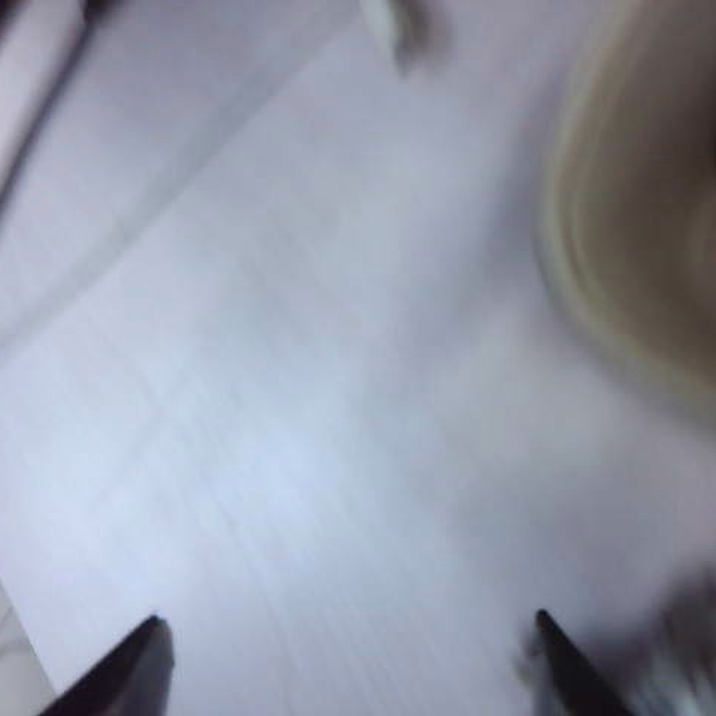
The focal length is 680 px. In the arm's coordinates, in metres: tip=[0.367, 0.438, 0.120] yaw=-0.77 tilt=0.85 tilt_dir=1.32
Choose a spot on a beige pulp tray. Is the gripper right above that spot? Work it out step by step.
Beige pulp tray: pixel (664, 254)
Where the gripper would land: (538, 561)
Gap right in the picture: about 0.032 m
Gap up in the picture: about 0.067 m
Picture right, in the arm's axes = (cos(yaw), sin(yaw)) = (cos(-0.77), sin(-0.77)) = (0.718, -0.696)
Picture up, in the arm's axes = (-sin(yaw), cos(yaw)) = (0.696, 0.718)
Move = gap right * picture right + gap up * picture up = 0.032 * (0.718, -0.696) + 0.067 * (0.696, 0.718) = (0.070, 0.026) m
Target = tip + move = (0.367, 0.438) + (0.070, 0.026) = (0.437, 0.464) m
Distance to move = sqrt(0.070^2 + 0.026^2) = 0.075 m
Lined up (within 0.02 m)? 0.075 >= 0.02, so no
